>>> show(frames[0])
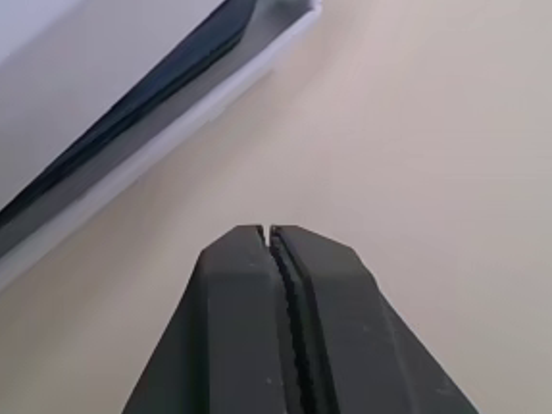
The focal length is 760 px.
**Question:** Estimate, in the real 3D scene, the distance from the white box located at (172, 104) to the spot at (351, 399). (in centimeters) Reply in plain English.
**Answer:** I get 7.3 centimetres.

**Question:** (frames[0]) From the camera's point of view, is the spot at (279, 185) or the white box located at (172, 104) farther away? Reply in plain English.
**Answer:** The spot at (279, 185) is farther.

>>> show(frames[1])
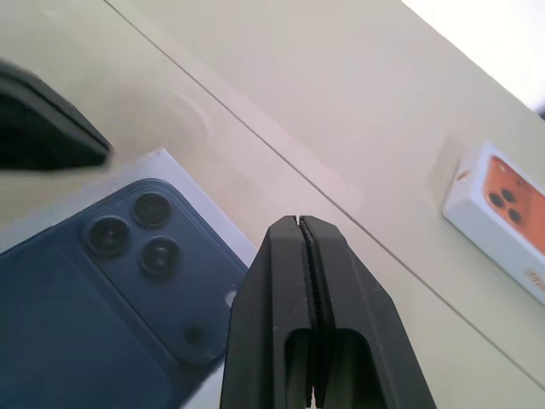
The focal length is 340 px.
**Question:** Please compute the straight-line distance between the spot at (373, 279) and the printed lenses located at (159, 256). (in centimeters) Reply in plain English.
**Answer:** Roughly 8.8 centimetres in a straight line.

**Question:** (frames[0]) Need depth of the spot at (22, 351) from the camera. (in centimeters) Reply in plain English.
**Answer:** Approximately 11.4 centimetres.

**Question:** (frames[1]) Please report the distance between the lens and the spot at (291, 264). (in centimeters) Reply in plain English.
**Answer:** The camera is 7.1 centimetres from the spot at (291, 264).

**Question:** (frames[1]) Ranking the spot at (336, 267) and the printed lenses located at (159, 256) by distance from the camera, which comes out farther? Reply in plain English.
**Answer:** The farther one is the printed lenses located at (159, 256).

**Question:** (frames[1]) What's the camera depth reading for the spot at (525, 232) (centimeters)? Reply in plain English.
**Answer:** Close to 26.2 centimetres.

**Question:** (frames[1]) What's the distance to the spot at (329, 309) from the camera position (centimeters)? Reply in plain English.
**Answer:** Roughly 6.1 centimetres from the viewpoint.

